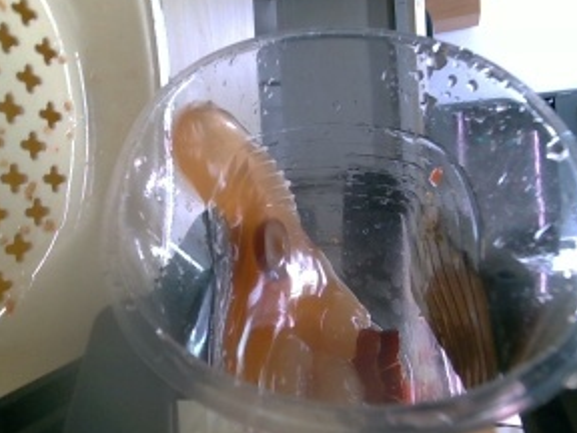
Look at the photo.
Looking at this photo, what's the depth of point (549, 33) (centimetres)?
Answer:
305.7cm
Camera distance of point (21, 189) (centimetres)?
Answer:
12.0cm
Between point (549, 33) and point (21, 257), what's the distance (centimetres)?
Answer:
375.6cm
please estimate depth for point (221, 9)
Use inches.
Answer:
17.0in
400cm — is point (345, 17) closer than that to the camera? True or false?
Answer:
true
